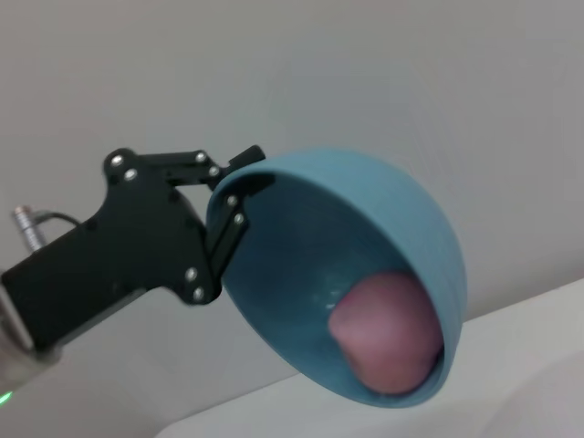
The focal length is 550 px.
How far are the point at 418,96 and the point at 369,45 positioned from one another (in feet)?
0.216

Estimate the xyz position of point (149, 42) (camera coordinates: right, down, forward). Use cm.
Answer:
(-15.7, -18.7, 58.6)

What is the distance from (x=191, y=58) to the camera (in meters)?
0.579

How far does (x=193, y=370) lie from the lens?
2.633ft

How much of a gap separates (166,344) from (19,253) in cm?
24.8

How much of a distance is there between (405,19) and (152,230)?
321 mm

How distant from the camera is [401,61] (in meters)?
0.507

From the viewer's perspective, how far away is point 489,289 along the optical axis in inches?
23.58

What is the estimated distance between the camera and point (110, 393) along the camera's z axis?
0.877 m

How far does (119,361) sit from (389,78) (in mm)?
592

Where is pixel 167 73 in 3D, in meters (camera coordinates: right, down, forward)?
(-0.140, -0.158, 0.596)

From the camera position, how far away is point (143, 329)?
799 millimetres

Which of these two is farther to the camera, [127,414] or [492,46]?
[127,414]

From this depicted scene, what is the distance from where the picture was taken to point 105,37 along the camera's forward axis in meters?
0.600

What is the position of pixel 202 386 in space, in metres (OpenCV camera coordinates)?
(-0.140, 0.243, 0.812)

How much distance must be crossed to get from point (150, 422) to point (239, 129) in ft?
1.737

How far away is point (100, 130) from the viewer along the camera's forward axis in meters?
0.665

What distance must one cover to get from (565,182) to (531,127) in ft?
0.205

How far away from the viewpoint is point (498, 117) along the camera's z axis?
1.650 ft

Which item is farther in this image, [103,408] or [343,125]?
[103,408]
